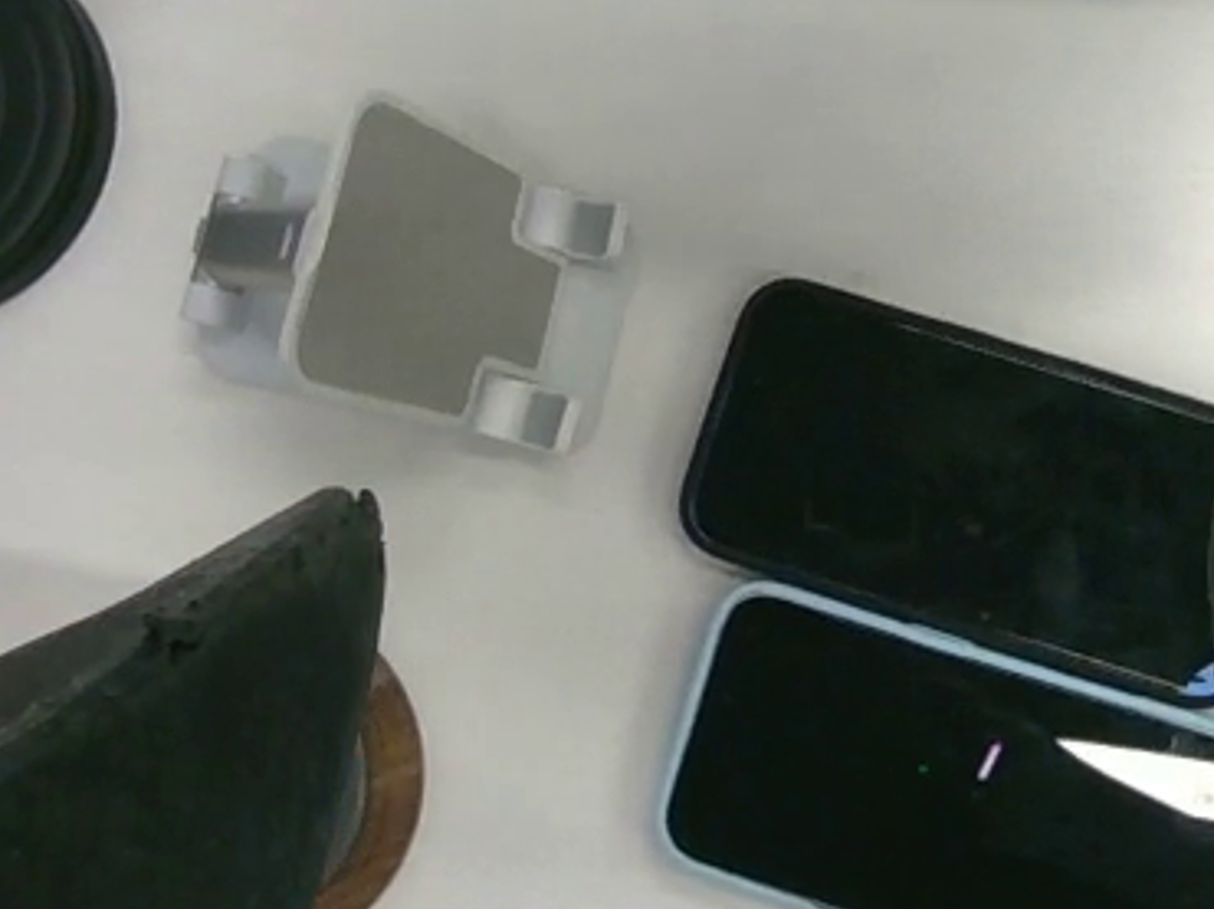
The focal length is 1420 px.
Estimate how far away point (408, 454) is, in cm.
37.8
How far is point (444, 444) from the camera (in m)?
0.378
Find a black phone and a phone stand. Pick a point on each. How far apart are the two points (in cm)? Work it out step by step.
Black phone: at (946, 477), depth ~ 36.2 cm
Phone stand: at (405, 280), depth ~ 30.9 cm
Offset in the image plane ~ 13.2 cm
Depth offset = 36.2 - 30.9 = 5.3 cm
Straight-line distance = sqrt(offset in the image plane**2 + depth offset**2) = sqrt(13.2**2 + 5.3**2) = 14.2 cm
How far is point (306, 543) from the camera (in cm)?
12.6
